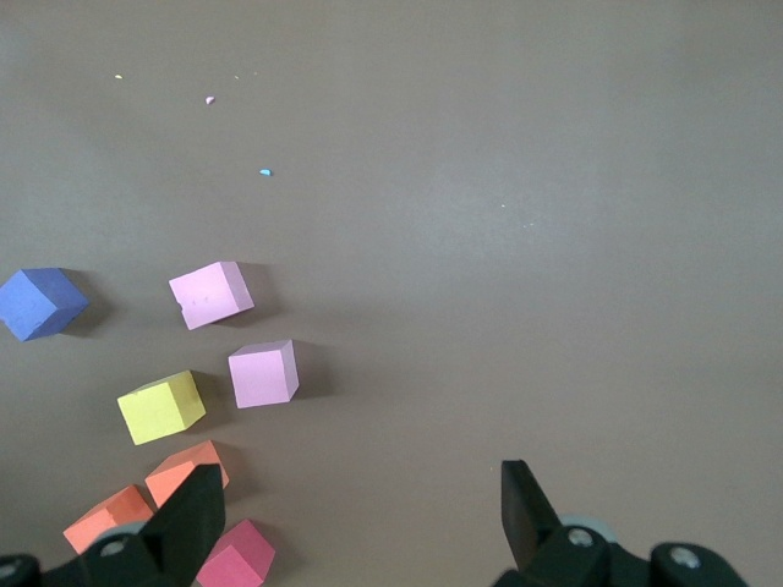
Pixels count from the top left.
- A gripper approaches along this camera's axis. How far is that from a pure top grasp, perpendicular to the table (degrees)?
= 5
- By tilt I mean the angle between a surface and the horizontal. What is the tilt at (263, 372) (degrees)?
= 0
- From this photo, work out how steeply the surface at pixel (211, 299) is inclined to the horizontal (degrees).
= 1
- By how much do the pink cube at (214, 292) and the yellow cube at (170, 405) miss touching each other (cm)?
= 6.5
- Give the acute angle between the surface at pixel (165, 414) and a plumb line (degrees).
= 89
